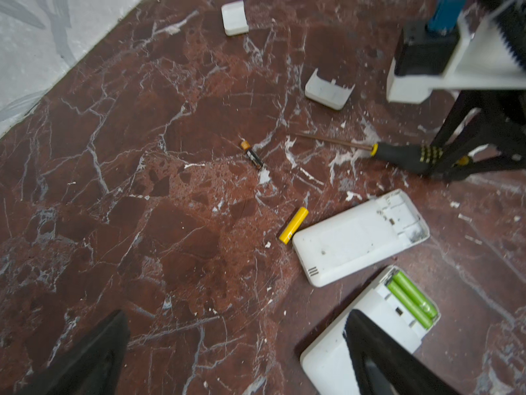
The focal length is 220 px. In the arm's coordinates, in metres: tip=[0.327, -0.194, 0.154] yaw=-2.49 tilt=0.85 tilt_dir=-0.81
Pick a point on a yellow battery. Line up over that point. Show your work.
Yellow battery: pixel (287, 233)
Going straight down, the gripper lands at: (253, 305)
Error right in the picture ≈ 0.040 m
Error up in the picture ≈ 0.066 m
Picture right, in the arm's axes = (cos(yaw), sin(yaw)) = (cos(-2.49), sin(-2.49)) = (-0.795, -0.606)
Picture up, in the arm's axes = (-sin(yaw), cos(yaw)) = (0.606, -0.795)
Move = error right × picture right + error up × picture up = 0.040 × (-0.795, -0.606) + 0.066 × (0.606, -0.795) = (0.008, -0.077) m
New position = tip + move = (0.327, -0.194) + (0.008, -0.077) = (0.335, -0.271) m
Distance to move = √(0.008² + (-0.077)²) = 0.077 m
Already lined up (within 0.02 m)? 0.077 ≥ 0.02, so no
